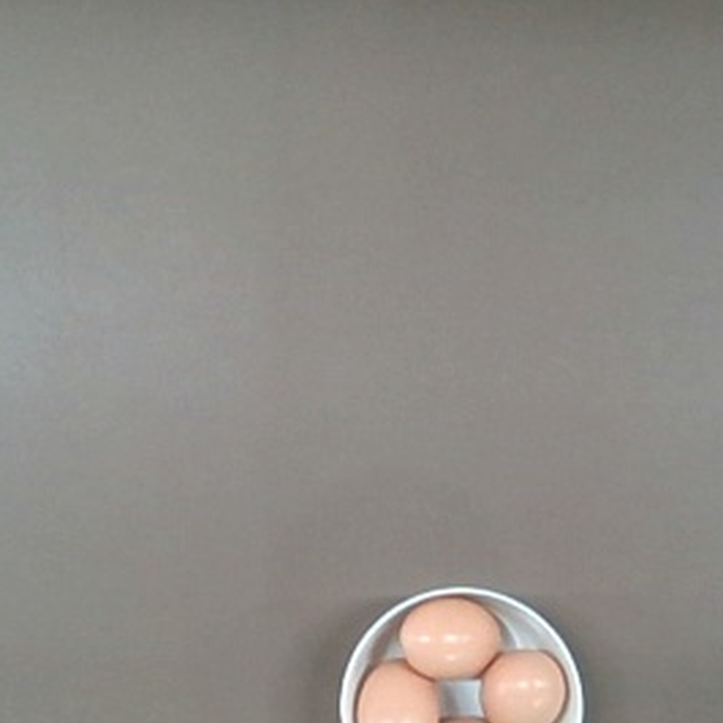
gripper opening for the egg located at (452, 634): 2.0 inches
